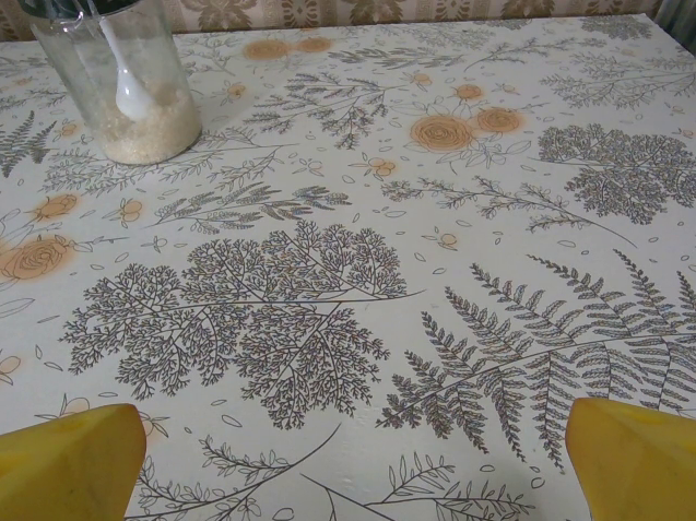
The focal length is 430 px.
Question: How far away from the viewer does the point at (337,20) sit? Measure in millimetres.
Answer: approx. 399 mm

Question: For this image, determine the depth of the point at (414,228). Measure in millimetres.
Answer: approx. 223 mm

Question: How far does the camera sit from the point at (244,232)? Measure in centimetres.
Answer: approx. 22.6 cm

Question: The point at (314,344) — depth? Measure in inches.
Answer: approx. 7.2 in

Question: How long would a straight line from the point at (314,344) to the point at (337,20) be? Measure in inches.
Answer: approx. 13.4 in

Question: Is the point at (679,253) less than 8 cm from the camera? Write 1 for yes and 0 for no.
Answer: 0

